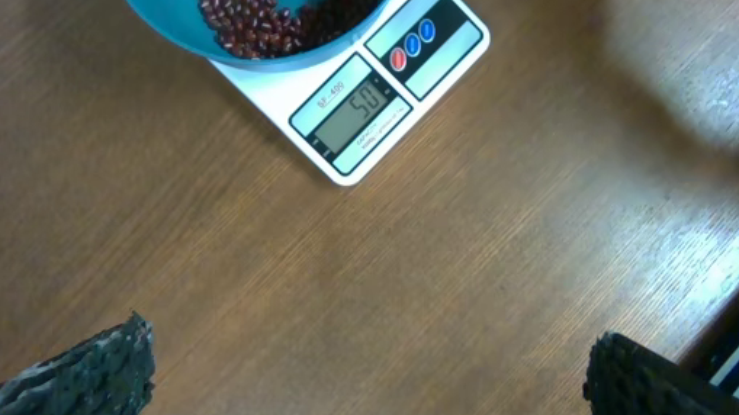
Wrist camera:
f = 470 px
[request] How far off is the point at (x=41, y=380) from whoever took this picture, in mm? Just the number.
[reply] 70
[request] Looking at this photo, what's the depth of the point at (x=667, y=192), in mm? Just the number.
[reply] 333
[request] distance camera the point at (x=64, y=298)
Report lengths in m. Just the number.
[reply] 0.33
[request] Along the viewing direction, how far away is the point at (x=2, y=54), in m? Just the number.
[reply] 0.34
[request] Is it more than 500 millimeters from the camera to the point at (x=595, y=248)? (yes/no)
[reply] no
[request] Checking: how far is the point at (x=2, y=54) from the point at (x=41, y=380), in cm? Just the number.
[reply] 37
